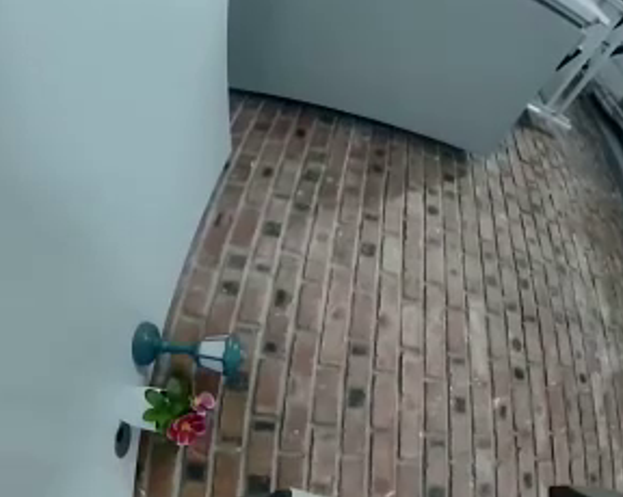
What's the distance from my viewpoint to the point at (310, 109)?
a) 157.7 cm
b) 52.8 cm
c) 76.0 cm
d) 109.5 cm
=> d
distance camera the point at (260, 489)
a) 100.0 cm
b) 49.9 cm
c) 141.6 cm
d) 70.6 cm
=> b
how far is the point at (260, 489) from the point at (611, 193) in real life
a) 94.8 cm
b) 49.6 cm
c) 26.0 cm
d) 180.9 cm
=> d
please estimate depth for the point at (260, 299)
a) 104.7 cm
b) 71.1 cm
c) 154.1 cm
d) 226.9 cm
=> b
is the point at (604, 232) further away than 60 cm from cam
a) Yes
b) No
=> a
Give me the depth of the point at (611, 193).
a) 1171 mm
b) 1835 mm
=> a
